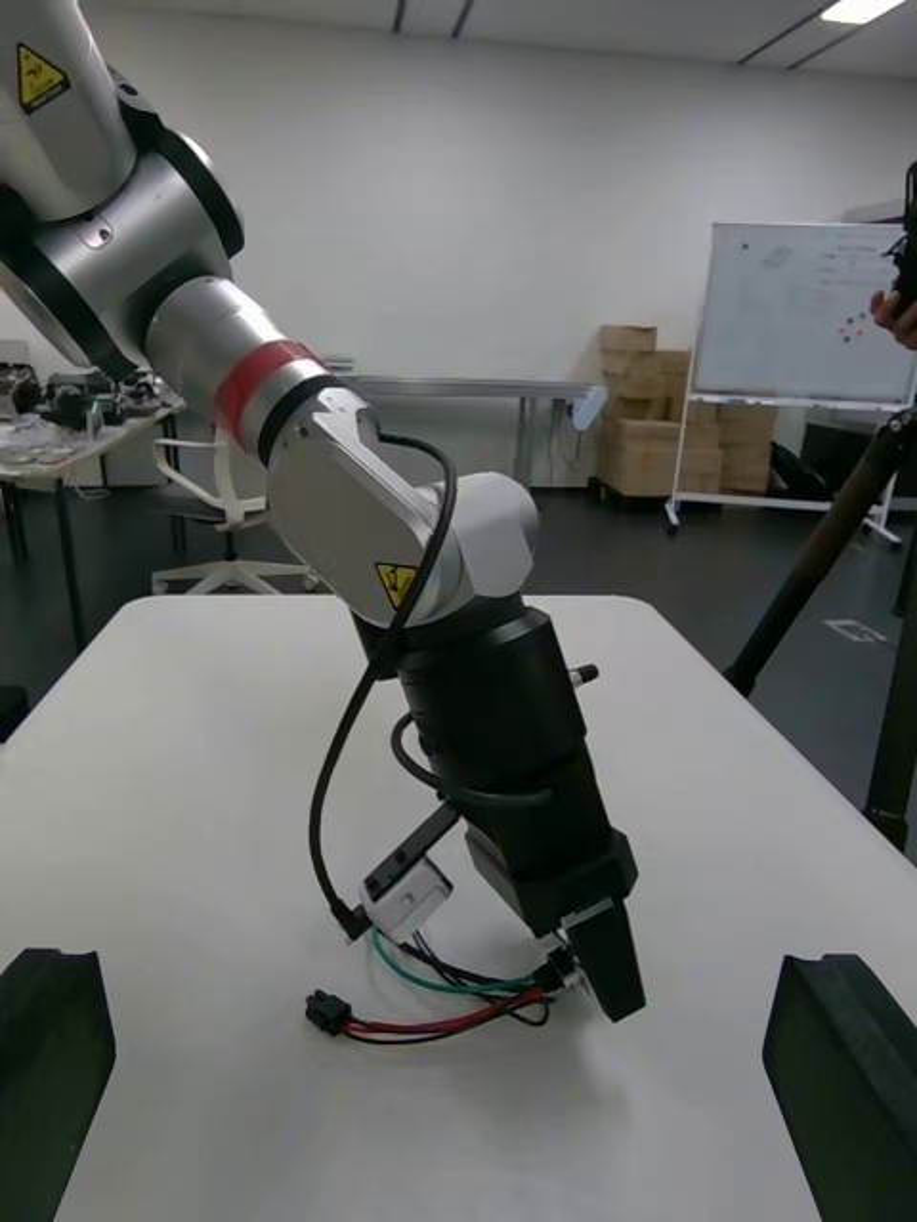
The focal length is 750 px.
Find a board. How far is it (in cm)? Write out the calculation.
Pixel: (768, 312)
Opposite edges: (803, 400), (810, 226)
Span in the image = √((810 − 803)² + (400 − 226)²) = 174 px
Real span ≈ 89.7 cm
Depth = focal length × real span ÷ span in the image = 750 × 89.7 ÷ 174 = 386.6 cm
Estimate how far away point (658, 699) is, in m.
0.785
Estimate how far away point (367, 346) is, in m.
4.738
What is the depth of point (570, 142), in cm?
451.8
